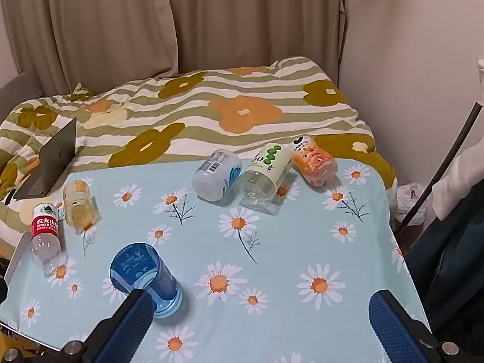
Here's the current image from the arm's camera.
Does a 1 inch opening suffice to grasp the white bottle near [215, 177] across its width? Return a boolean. False
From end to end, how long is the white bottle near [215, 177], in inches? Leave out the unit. 3.6
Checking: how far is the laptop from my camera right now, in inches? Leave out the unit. 29.5
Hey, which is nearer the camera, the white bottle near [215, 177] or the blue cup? blue cup
